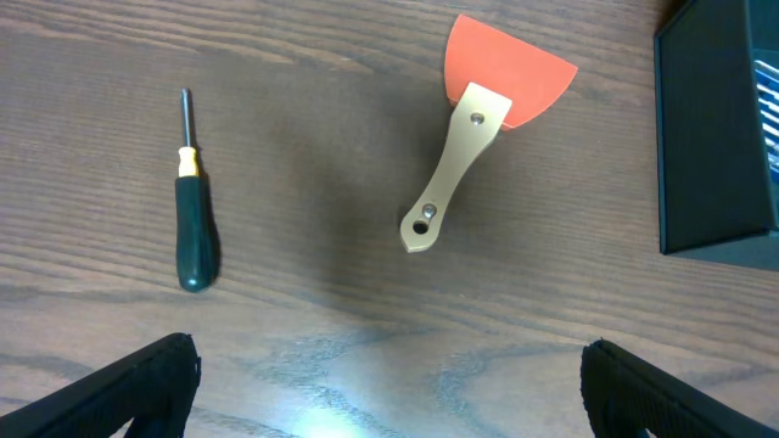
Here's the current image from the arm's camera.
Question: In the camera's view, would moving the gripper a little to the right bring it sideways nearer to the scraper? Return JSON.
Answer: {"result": "yes"}

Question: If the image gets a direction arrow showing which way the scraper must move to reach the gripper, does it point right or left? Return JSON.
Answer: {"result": "left"}

